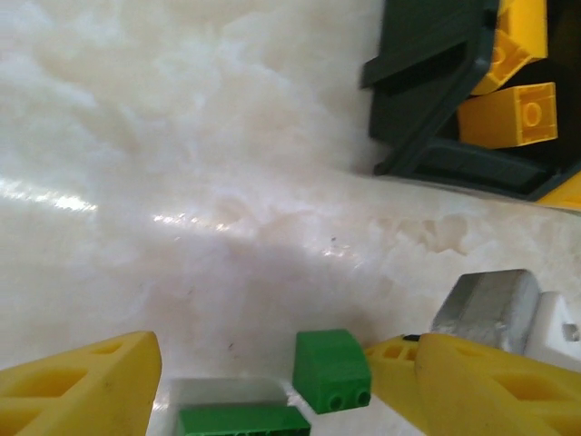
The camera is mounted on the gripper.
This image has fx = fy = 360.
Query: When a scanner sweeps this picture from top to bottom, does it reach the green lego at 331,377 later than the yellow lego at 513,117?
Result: Yes
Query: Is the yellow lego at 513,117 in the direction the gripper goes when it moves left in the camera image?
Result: No
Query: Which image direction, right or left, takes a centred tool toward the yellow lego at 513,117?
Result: Right
